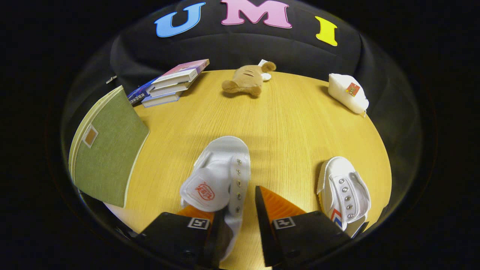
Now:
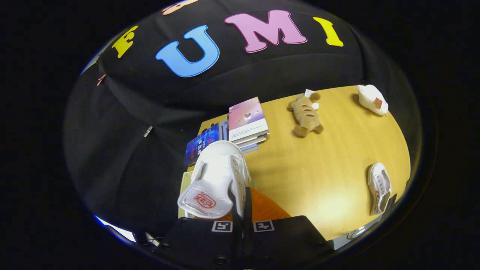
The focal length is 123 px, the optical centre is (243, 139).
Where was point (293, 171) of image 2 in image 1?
[193, 128]
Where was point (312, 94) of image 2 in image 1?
[265, 63]
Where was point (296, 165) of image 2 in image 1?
[200, 123]
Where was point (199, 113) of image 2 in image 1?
[156, 72]
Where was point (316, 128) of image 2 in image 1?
[250, 88]
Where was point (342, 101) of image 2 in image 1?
[307, 87]
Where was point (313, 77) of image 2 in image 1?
[282, 59]
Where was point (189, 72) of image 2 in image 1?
[166, 33]
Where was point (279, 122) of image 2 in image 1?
[217, 83]
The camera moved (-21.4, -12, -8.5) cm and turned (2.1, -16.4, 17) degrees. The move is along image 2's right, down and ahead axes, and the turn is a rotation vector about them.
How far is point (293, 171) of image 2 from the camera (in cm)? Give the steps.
Same point in image 1: (193, 128)
Lens distortion: too large to triangulate
Estimated depth ~ 39.2 cm
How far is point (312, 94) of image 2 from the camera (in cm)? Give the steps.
Same point in image 1: (265, 63)
Lens distortion: too large to triangulate
Estimated depth ~ 45.1 cm
